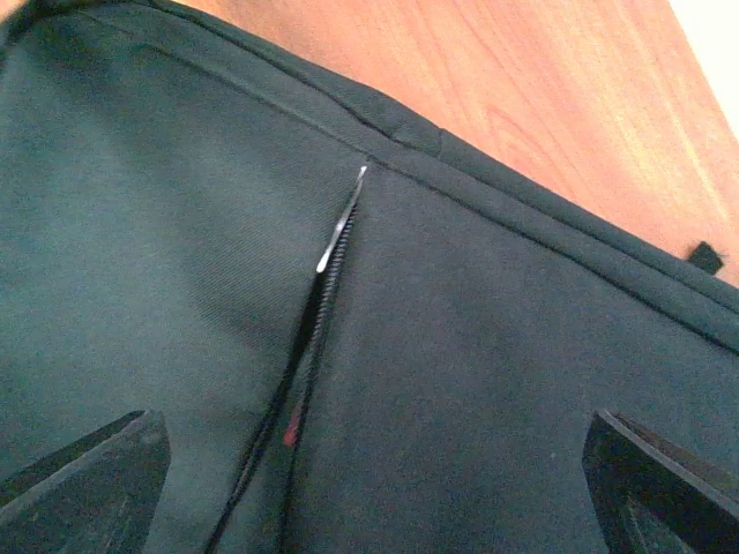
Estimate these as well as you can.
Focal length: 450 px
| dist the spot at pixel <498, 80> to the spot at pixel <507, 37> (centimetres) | 3 |
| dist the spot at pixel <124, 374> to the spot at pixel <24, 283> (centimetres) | 4 |
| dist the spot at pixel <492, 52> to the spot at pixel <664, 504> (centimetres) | 28 |
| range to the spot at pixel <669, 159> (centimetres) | 32 |
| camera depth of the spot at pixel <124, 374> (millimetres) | 128 |
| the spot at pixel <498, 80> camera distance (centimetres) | 28 |
